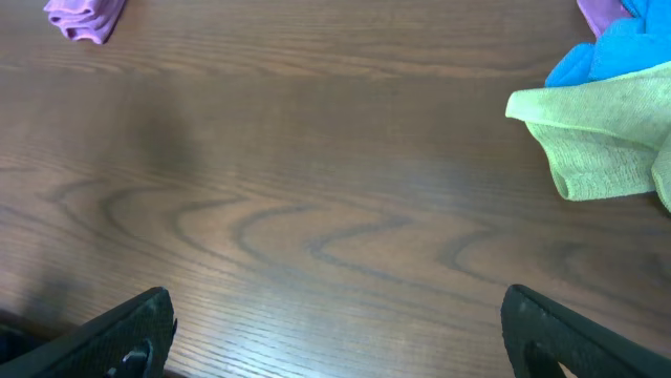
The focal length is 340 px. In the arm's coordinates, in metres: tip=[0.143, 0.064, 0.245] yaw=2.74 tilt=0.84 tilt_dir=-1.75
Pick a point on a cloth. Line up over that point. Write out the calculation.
Cloth: at (600, 121)
Where the gripper would land: (395, 321)
Offset right in the image ≈ 0.210 m
Offset up in the image ≈ 0.181 m
Image right, in the arm's axes = (cos(yaw), sin(yaw)) = (cos(2.74), sin(2.74)) = (-0.920, 0.391)
Image up, in the arm's axes = (-sin(yaw), cos(yaw)) = (-0.391, -0.920)
Move = offset right × image right + offset up × image up = 0.210 × (-0.920, 0.391) + 0.181 × (-0.391, -0.920) = (-0.264, -0.084) m
Target = tip + move = (0.143, 0.064) + (-0.264, -0.084) = (-0.121, -0.020) m
Distance to move = √((-0.264)² + (-0.084)²) = 0.277 m
Already lined up (within 0.02 m)? 0.277 ≥ 0.02, so no
